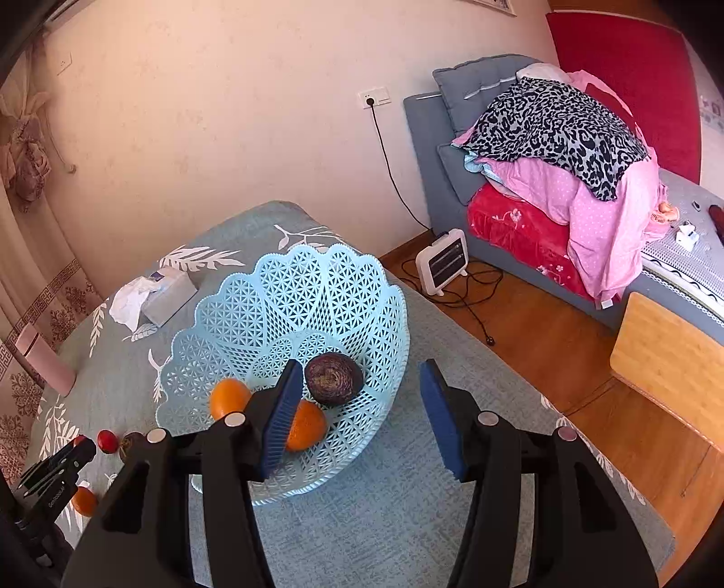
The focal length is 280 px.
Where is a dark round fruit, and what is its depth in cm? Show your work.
Position in the image: (335, 380)
Edge pixels: (325, 352), (342, 403)
Size in pixels = sqrt((342 - 325)**2 + (403 - 352)**2) = 54 px
Real size ~ 3.7 cm
Distance from the camera = focal length * real size / size in pixels = 280 * 3.7 / 54 = 19.2 cm
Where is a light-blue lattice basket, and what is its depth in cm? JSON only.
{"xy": [305, 303], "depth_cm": 25.9}
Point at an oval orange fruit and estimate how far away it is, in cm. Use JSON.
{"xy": [230, 395], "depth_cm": 18.7}
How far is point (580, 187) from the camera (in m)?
0.67
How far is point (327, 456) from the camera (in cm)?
14.8
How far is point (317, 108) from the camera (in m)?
1.01
